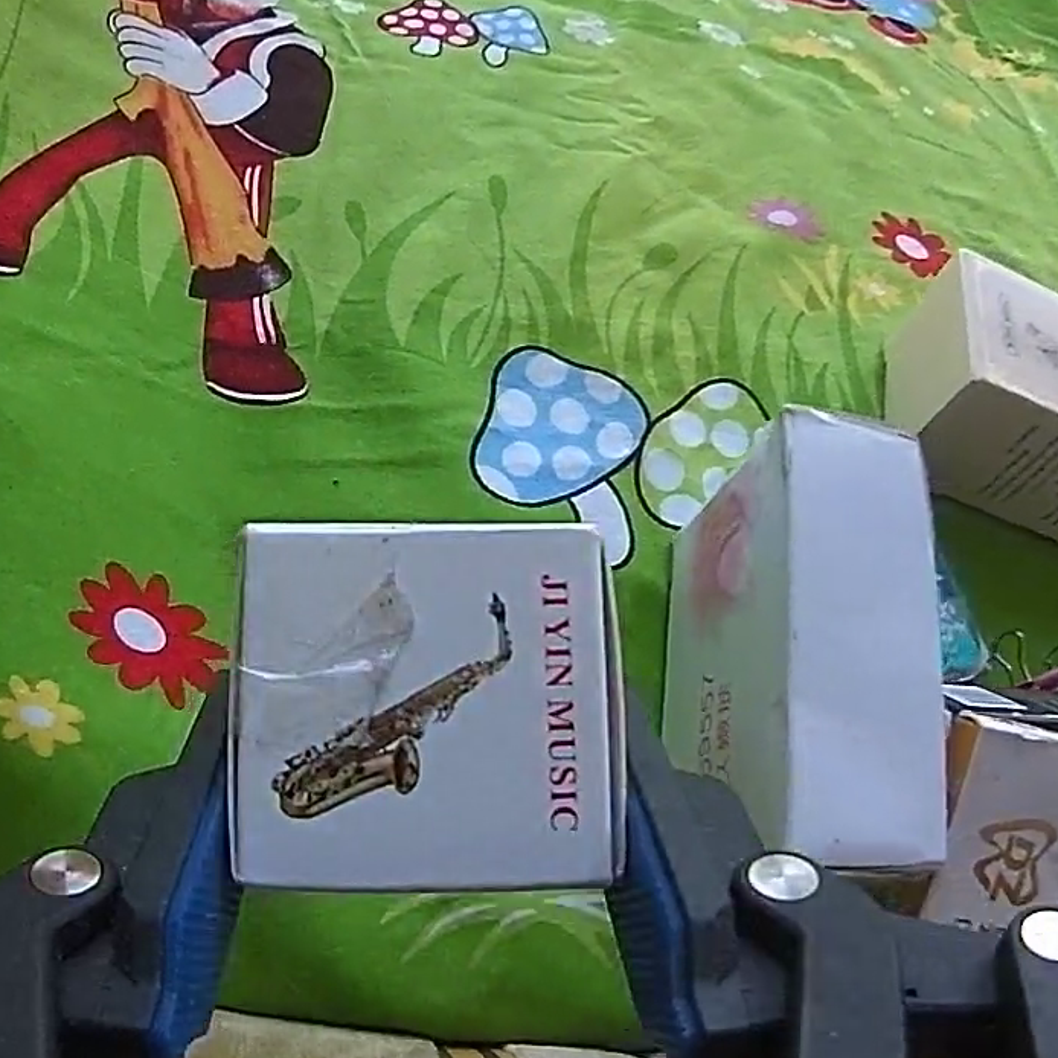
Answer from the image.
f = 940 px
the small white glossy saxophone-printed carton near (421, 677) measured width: 4.1 centimeters
